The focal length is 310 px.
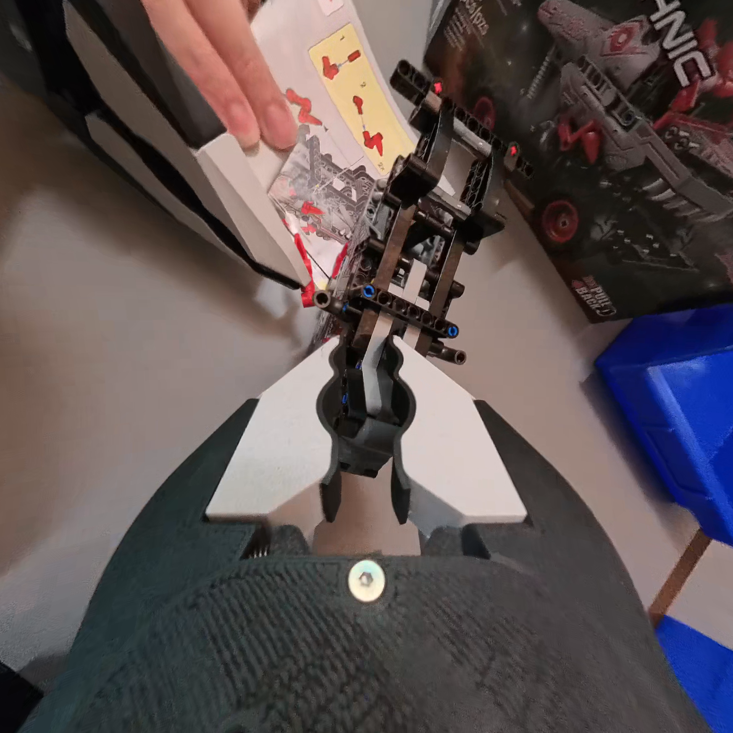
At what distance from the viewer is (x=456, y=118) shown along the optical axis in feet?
0.47

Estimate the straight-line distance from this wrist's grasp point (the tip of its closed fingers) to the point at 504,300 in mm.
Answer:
162

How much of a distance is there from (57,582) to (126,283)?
0.17 meters

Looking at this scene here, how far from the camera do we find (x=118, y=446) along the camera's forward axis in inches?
6.87

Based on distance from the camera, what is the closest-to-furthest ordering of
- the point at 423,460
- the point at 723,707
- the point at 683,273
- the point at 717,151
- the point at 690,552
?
the point at 423,460, the point at 717,151, the point at 683,273, the point at 723,707, the point at 690,552

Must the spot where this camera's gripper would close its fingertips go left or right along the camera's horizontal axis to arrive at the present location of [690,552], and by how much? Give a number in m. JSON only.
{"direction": "right", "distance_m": 0.343}

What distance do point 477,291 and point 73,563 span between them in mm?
313

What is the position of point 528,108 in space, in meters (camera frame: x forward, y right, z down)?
(0.207, 0.109, -0.174)

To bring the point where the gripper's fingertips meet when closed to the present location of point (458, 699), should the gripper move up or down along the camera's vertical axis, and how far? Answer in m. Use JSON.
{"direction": "down", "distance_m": 0.056}

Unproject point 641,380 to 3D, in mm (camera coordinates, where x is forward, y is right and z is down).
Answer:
(241, 215, 11)

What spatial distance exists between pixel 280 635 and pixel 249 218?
0.13 metres

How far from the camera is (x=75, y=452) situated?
168 mm

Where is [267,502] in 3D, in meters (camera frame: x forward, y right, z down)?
(0.065, -0.021, 0.029)

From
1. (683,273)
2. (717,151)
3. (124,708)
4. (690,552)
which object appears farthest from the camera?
(690,552)

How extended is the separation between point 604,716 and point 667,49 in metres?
0.26

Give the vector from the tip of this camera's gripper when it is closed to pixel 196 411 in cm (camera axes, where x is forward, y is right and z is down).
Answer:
(3.4, -10.3, 4.2)

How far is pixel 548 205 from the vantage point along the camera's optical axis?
0.791 feet

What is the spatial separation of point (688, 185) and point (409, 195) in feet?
0.56

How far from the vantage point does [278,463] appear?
7.4 centimetres

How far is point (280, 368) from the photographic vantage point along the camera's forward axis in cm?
20.2

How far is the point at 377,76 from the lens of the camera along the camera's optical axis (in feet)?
0.72

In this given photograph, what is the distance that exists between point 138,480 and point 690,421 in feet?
1.62

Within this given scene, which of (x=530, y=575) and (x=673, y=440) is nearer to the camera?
(x=530, y=575)

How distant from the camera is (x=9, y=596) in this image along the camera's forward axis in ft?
0.52

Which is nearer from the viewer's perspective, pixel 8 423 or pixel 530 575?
pixel 530 575

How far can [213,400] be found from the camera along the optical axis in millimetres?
190

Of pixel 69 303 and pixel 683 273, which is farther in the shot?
pixel 683 273
